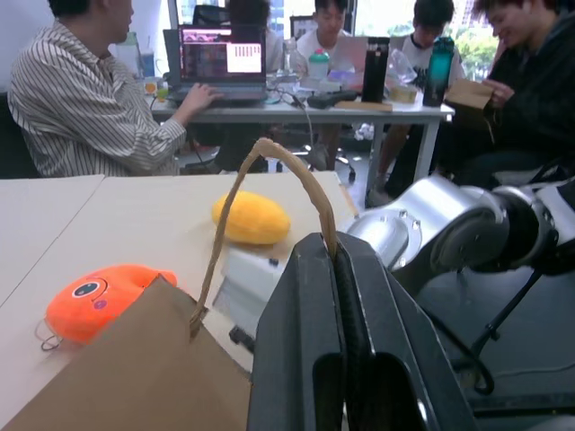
The range from the camera to the surface at x=423, y=144 is 1.215 meters.
Taking depth into account, the surface at x=423, y=144 and the surface at x=143, y=131 are 0.898 meters apart.
The Euclidean distance from the surface at x=59, y=327 to the surface at x=224, y=37 measures 1.189 meters.
